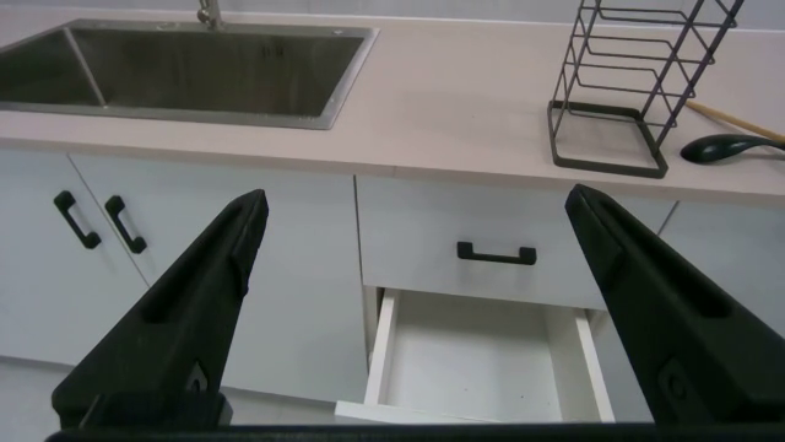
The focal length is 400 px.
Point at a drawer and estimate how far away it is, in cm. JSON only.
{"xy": [481, 360], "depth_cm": 69.9}
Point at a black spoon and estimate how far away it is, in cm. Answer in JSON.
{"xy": [713, 147], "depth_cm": 44.4}
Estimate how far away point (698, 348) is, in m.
0.074
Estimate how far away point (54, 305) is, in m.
0.744
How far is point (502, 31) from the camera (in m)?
0.809
